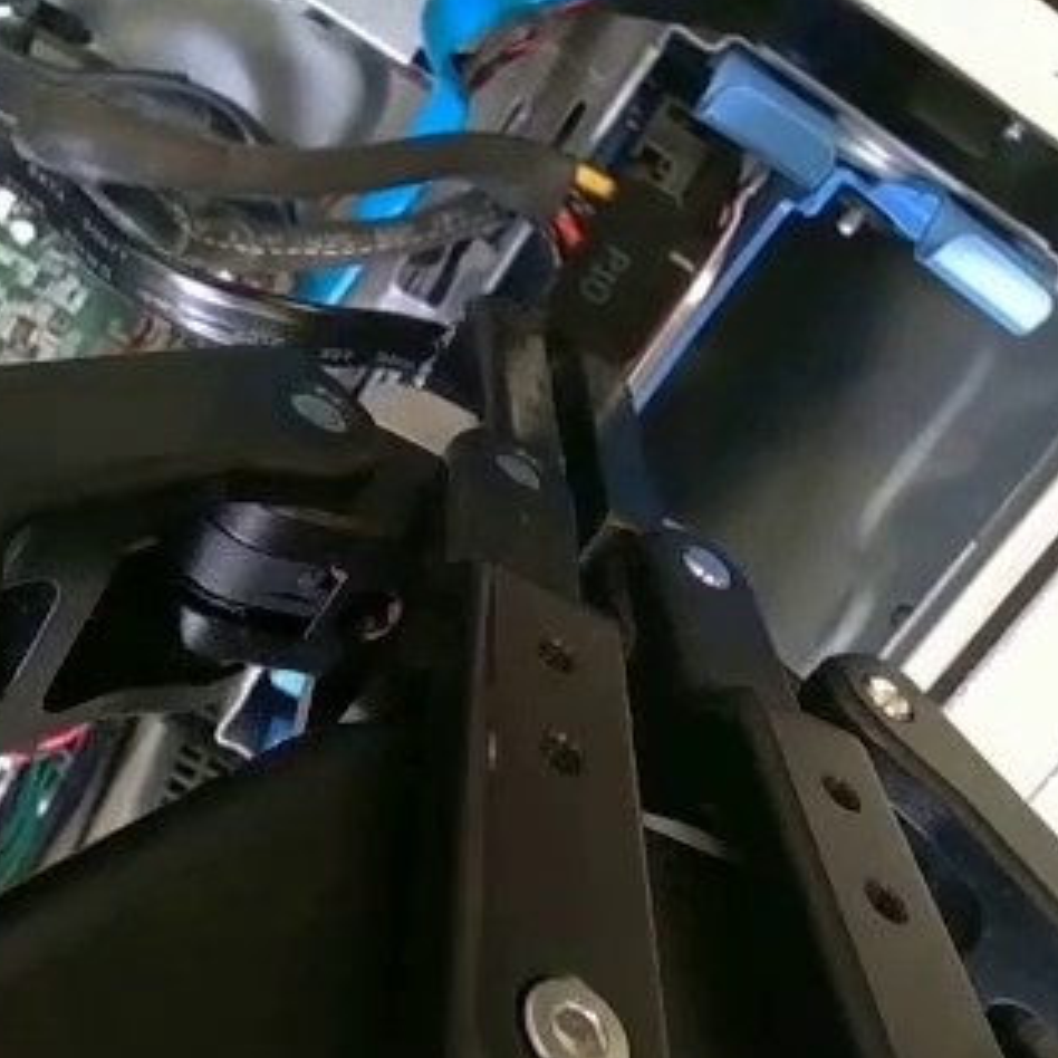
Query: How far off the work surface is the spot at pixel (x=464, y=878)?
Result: Its height is 9.7 in.
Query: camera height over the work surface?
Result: It's 12.1 in up.
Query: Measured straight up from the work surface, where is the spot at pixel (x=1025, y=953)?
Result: Its height is 9.0 in.
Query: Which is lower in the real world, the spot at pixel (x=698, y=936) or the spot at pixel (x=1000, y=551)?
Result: The spot at pixel (x=1000, y=551) is lower.
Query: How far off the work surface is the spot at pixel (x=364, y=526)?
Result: It's 8.1 in up.
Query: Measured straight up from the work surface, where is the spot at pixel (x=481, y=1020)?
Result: It's 10.1 in up.
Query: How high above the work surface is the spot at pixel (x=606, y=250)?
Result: It's 5.7 in up.
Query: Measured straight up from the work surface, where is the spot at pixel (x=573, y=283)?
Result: It's 5.7 in up.
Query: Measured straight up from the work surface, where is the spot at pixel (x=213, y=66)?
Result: Its height is 0.0 in.
